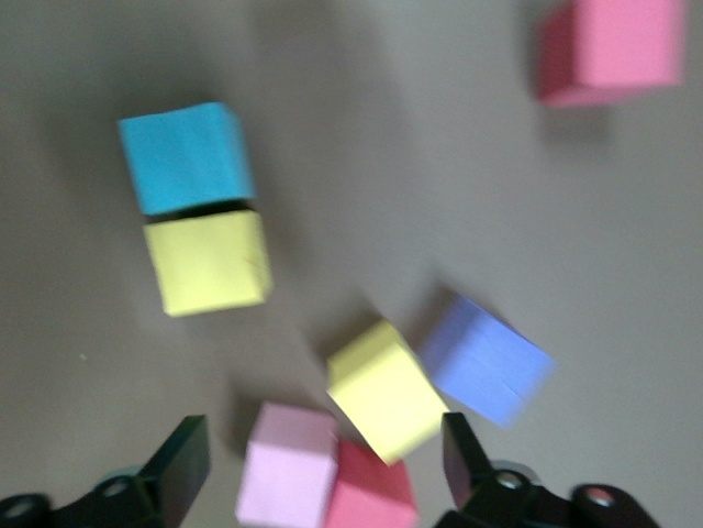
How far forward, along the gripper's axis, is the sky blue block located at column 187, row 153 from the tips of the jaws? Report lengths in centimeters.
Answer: 11.6 cm
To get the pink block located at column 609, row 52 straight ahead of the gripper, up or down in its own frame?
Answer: up
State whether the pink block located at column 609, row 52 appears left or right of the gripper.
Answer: right
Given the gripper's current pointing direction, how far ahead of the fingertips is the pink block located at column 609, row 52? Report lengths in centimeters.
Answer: 12.5 cm
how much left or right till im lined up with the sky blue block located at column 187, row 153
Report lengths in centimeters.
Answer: left 9.2 cm
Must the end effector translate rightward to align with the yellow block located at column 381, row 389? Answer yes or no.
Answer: yes
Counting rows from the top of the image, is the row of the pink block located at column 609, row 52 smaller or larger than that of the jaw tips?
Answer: smaller
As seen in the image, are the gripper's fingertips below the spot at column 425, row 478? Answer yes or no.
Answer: no
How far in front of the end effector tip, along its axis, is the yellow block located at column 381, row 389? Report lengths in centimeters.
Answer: 12.5 cm
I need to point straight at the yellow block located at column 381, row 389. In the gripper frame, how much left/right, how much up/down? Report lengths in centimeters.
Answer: right 3.1 cm, down 4.1 cm
